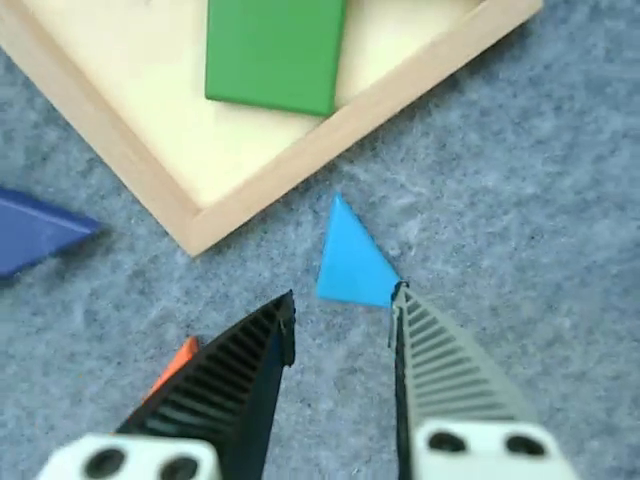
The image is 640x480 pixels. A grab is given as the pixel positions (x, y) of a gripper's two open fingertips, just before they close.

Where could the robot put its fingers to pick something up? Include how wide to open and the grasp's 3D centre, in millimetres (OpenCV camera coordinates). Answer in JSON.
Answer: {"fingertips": [[292, 252], [422, 273]], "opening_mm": 43, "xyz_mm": [12, 7, 149]}

